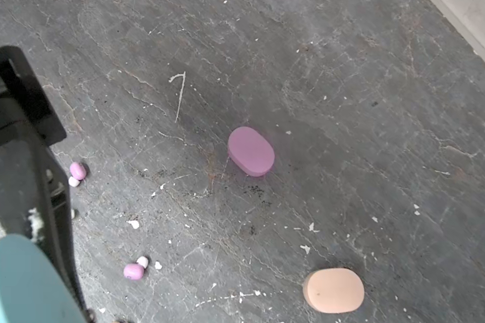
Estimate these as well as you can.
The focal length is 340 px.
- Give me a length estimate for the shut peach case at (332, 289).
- about 6.4 cm
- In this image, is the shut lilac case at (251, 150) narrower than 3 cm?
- nope
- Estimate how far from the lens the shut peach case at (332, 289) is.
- about 34.9 cm
